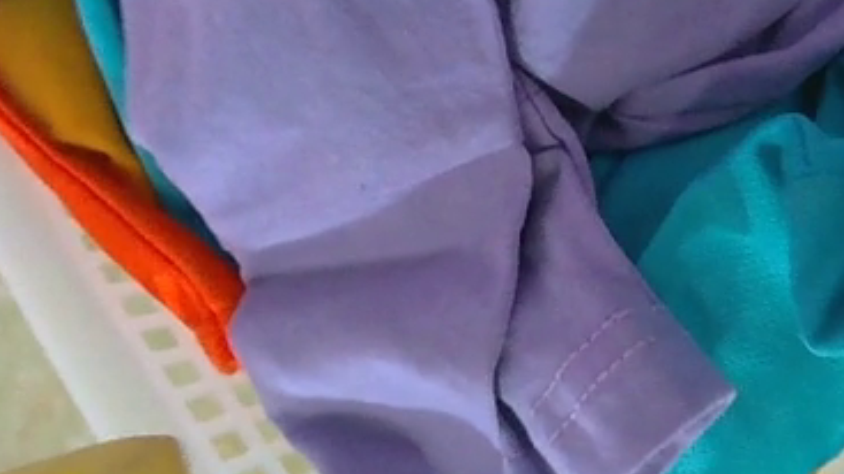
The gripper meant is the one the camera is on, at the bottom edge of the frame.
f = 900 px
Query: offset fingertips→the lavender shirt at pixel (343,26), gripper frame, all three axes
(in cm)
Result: left by 4.2 cm, then up by 1.7 cm, then forward by 9.3 cm
